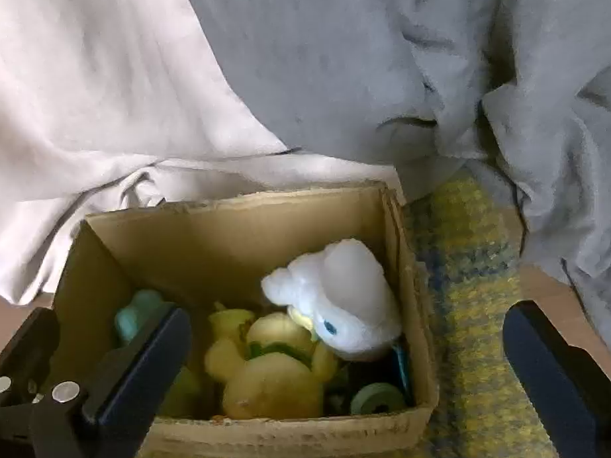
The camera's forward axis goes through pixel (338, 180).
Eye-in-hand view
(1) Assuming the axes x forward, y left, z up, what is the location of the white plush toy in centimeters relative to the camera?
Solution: 21.8, 0.4, -5.5
